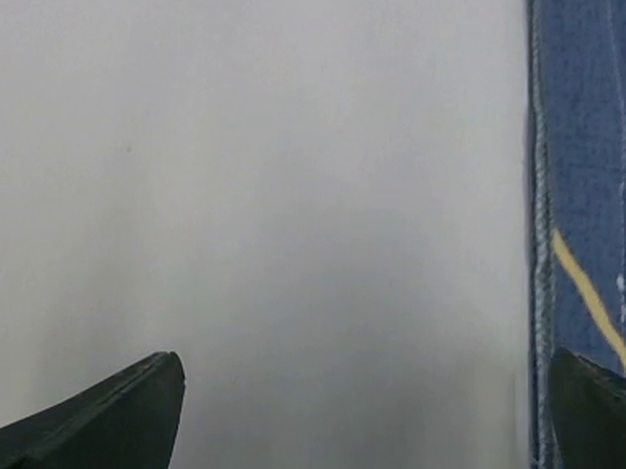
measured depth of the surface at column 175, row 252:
177 millimetres
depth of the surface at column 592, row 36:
198 millimetres
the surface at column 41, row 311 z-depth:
172 millimetres
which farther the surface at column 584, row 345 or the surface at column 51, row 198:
the surface at column 51, row 198
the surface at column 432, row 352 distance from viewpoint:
163 millimetres
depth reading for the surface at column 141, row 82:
200 millimetres
